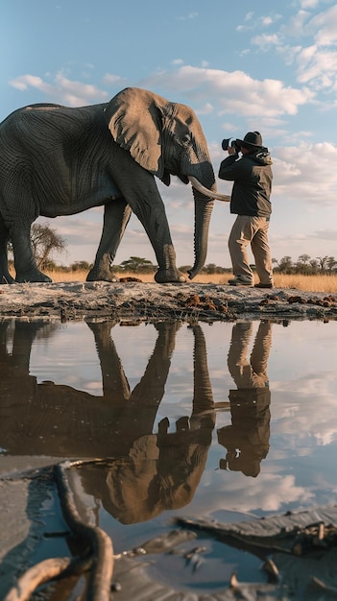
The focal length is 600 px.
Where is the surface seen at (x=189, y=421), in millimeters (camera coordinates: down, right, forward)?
(568, 99, 2820)

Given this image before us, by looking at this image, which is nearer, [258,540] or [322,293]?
[258,540]

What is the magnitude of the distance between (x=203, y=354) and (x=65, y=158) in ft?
25.8

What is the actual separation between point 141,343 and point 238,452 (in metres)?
3.45

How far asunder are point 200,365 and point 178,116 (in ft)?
26.9

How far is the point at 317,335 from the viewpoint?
6.83 m

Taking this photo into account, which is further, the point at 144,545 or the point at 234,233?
the point at 234,233

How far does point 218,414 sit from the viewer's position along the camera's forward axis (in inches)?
117

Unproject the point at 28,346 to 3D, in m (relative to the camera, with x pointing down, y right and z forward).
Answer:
(0.41, -1.25, 5.39)

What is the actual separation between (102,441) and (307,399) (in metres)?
1.36

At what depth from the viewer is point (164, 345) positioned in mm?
5582

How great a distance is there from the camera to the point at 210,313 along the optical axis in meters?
9.38

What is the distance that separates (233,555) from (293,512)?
0.32m

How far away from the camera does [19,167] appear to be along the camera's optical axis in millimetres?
11820

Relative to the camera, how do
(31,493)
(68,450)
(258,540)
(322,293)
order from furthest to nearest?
(322,293) > (68,450) > (31,493) > (258,540)

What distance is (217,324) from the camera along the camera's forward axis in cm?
802

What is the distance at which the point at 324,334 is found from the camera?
695cm

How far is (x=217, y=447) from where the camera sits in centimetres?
242

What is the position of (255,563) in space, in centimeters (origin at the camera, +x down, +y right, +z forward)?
(64, 21, 148)

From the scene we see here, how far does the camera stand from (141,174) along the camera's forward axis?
11.2 meters

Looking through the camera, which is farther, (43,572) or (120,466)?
(120,466)

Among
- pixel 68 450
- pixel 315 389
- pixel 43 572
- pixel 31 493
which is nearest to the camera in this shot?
pixel 43 572

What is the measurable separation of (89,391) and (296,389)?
48.6 inches
